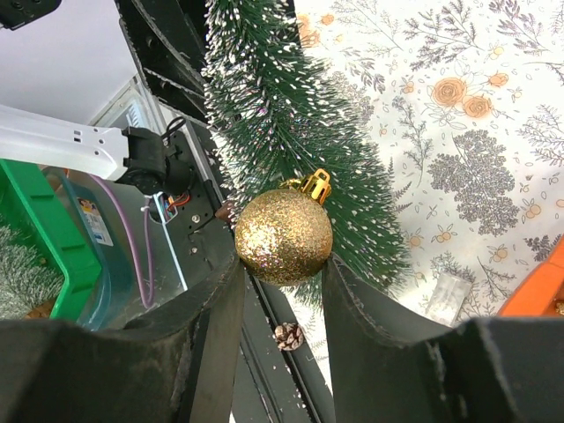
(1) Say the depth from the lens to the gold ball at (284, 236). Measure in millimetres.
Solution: 119 millimetres.
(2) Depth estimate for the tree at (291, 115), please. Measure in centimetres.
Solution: 16.1 centimetres.
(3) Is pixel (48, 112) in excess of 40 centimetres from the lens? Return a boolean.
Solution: True
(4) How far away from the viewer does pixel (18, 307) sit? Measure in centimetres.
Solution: 55.6 centimetres.
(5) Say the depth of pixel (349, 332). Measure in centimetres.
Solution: 7.9 centimetres.
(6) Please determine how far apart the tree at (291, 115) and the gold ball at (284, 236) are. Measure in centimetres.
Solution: 6.8 centimetres.
